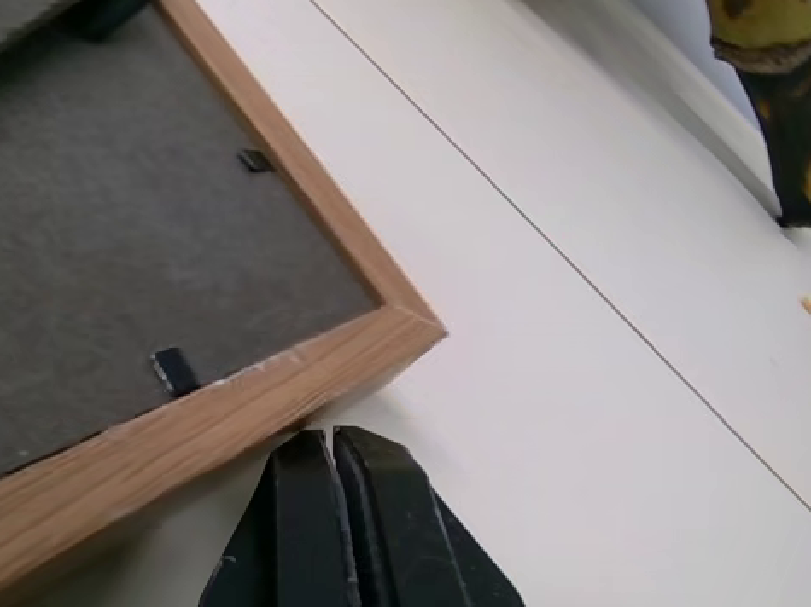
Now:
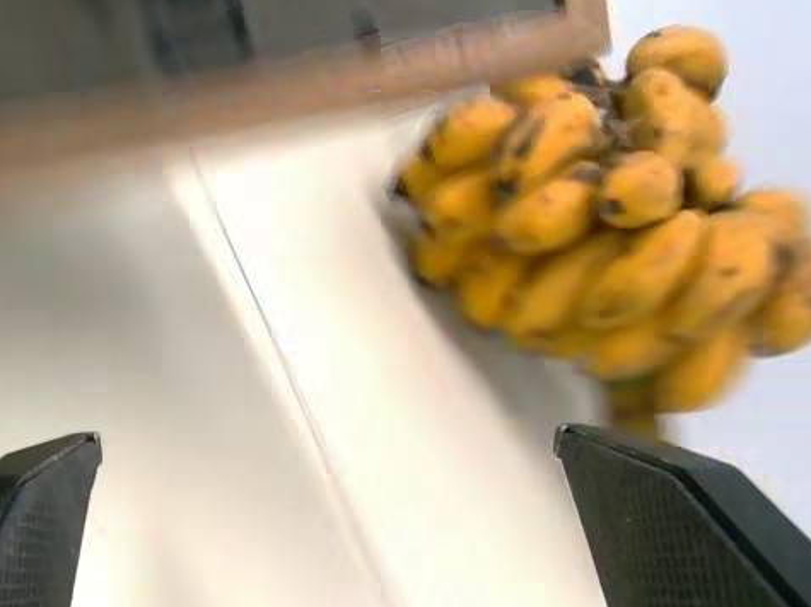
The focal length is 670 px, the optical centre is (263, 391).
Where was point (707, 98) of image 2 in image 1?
out of view
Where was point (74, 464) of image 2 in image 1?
on the gripper
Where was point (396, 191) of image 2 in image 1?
out of view
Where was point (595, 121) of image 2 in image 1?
out of view
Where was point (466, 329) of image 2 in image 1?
out of view
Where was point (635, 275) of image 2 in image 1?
out of view
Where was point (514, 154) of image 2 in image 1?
out of view
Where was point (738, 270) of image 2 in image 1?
out of view
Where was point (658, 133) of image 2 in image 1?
out of view
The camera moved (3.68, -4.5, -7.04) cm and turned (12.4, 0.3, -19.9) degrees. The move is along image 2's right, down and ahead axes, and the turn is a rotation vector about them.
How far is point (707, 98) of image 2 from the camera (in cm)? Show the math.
In image 1: out of view, so can't triangulate
Depth by eye ≈ 45.1 cm
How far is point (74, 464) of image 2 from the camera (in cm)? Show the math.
In image 1: it moves with the camera, so can't triangulate
Depth by eye ≈ 9.1 cm
